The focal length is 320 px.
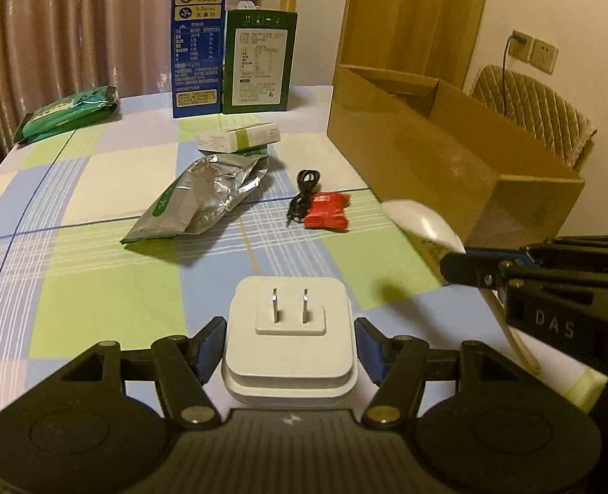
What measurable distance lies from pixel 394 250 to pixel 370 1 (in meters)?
0.682

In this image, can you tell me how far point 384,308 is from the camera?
27.1 centimetres

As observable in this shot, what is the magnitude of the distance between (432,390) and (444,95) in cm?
49.5

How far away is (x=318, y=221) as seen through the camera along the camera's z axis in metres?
0.336

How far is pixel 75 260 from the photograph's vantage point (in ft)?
0.849

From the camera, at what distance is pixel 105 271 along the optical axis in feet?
0.842

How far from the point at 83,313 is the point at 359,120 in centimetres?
39.3

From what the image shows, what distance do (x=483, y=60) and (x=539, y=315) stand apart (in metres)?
1.057

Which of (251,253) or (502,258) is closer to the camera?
(502,258)

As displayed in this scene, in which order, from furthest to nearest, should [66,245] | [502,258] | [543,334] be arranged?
[66,245], [502,258], [543,334]

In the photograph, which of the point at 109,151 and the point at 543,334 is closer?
the point at 543,334

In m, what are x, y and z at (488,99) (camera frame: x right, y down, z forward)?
(0.558, -0.439, 0.762)

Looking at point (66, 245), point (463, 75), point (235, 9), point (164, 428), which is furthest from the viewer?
point (463, 75)

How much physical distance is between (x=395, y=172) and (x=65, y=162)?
47.8 centimetres

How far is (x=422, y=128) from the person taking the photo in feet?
0.927

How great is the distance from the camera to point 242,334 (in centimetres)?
13.0

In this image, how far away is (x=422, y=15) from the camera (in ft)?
2.199

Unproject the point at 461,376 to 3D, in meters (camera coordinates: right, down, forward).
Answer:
(0.043, 0.035, 0.074)

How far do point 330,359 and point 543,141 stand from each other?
34.13 inches

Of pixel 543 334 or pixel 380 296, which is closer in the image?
pixel 543 334

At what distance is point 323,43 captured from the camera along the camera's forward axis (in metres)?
0.751

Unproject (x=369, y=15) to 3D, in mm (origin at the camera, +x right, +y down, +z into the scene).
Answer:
(172, -585, 637)

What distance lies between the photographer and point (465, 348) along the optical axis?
86 mm
